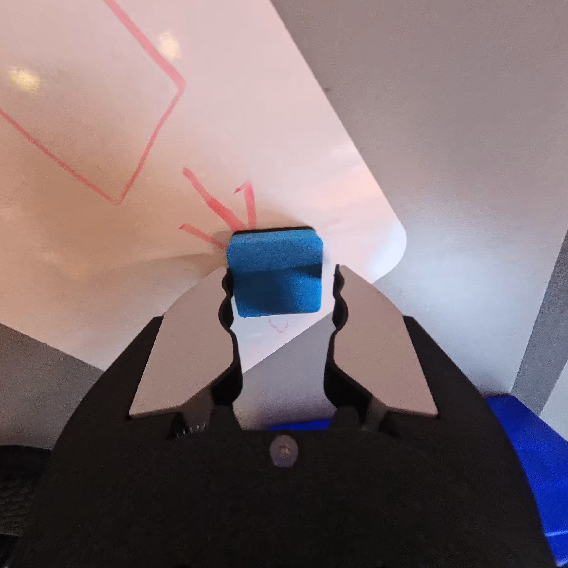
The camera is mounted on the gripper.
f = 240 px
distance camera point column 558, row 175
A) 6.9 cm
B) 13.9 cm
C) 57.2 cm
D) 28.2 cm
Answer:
B
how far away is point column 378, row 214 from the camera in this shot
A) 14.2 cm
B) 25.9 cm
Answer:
A
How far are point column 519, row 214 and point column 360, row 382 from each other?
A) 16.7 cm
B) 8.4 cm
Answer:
A
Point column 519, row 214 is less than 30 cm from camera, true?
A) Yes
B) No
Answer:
A
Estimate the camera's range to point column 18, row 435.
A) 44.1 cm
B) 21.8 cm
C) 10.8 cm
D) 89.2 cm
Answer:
B
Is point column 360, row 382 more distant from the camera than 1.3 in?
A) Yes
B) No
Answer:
A
